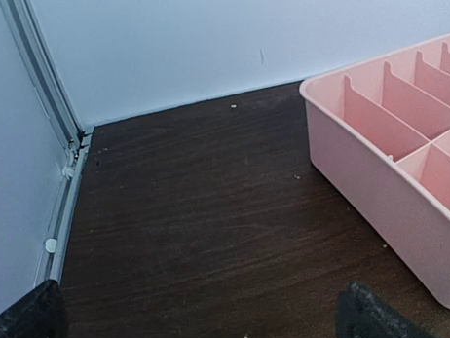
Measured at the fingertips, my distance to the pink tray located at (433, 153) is 22 cm.
